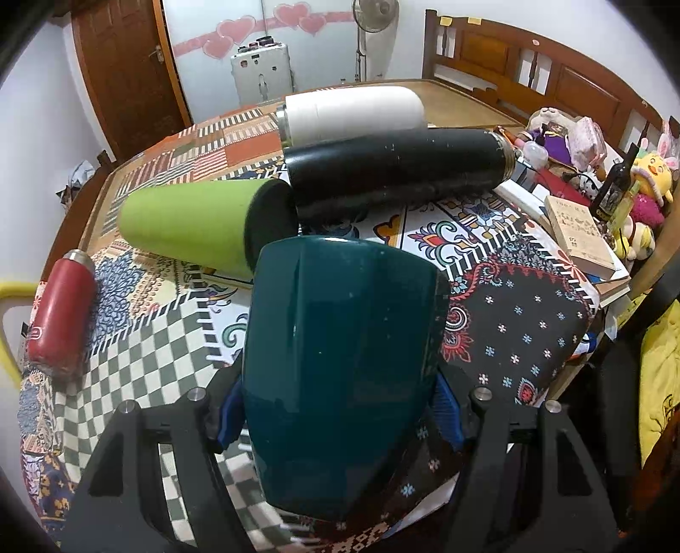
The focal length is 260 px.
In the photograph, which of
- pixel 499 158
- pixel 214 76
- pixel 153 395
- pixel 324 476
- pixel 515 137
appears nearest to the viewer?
pixel 324 476

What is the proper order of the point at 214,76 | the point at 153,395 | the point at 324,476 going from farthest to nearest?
the point at 214,76, the point at 153,395, the point at 324,476

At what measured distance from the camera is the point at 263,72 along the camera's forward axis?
4.027 feet

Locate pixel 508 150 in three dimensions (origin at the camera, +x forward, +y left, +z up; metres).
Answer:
(0.183, -0.154, 0.113)

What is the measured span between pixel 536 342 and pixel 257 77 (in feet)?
5.948

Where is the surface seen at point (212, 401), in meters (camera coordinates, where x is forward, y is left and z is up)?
(0.069, 0.041, -0.041)

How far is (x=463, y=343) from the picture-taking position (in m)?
0.139

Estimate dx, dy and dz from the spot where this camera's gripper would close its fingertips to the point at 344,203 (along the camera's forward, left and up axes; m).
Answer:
(0.050, -0.003, 0.084)

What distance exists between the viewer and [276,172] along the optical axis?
10.58 inches

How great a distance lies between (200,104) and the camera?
145.2cm

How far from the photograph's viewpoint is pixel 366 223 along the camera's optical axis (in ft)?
0.676

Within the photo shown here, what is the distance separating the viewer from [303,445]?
62 millimetres

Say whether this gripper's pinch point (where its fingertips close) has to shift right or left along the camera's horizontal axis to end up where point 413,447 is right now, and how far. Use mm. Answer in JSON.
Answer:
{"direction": "right", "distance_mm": 37}

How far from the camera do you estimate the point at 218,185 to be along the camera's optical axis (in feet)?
0.499

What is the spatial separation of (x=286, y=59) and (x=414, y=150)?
169.4cm

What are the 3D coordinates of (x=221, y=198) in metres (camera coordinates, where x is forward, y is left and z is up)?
(0.142, 0.072, 0.045)

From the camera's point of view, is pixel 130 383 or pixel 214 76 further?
pixel 214 76

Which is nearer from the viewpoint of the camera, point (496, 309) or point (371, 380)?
point (371, 380)

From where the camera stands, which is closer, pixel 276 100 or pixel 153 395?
pixel 153 395

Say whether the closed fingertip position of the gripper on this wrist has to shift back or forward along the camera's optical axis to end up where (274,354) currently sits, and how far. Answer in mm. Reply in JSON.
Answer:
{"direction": "back", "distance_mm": 62}

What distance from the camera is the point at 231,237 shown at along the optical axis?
0.444 ft

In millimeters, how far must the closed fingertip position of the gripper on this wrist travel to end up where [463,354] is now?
73

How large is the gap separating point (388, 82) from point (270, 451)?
5.395 feet

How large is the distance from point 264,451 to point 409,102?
0.268 meters

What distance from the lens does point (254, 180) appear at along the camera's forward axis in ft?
0.489

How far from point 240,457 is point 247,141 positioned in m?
0.866

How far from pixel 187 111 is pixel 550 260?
7.247ft
